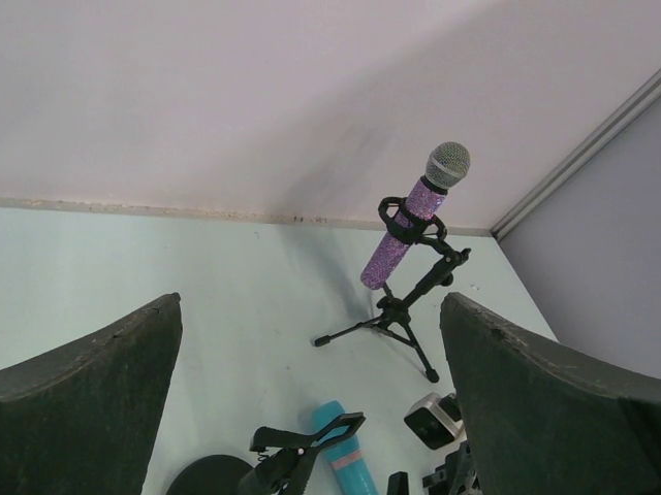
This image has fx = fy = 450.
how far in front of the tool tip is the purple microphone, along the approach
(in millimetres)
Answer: Approximately 334mm.
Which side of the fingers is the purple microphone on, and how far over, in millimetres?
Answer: Maybe 161mm to the right.
